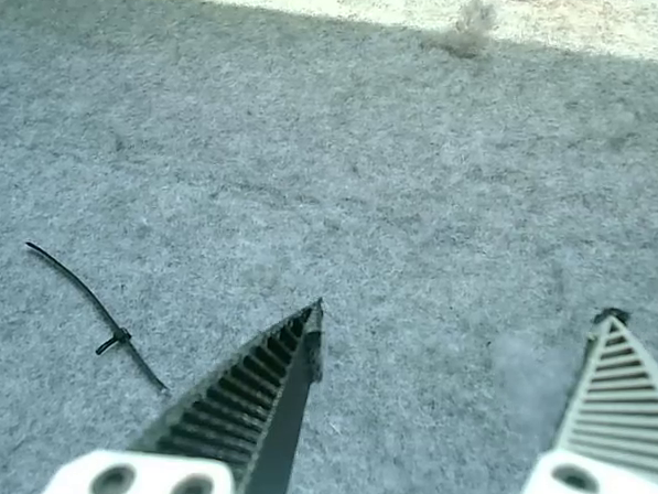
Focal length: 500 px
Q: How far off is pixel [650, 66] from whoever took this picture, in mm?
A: 246 millimeters.
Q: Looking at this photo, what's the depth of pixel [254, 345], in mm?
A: 111 millimeters.
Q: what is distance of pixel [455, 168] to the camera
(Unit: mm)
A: 229 millimeters.
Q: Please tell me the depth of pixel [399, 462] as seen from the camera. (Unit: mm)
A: 168 millimeters.
